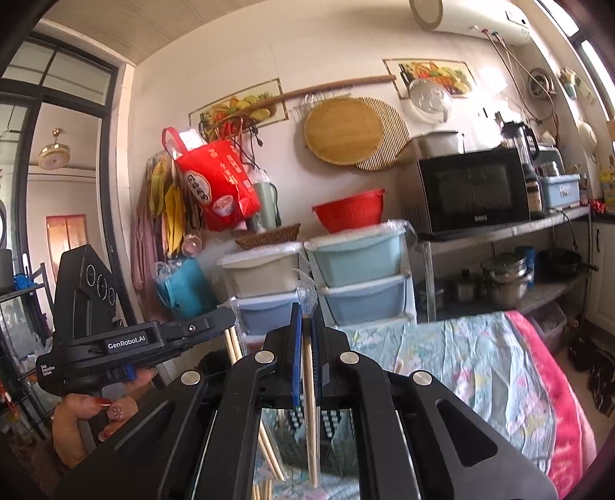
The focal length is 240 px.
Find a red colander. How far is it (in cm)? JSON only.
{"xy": [350, 210], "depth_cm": 77.2}
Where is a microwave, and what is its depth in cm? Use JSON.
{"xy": [473, 192], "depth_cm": 60.9}
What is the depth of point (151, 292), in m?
1.15
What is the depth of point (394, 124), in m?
0.97
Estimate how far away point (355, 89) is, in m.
0.99
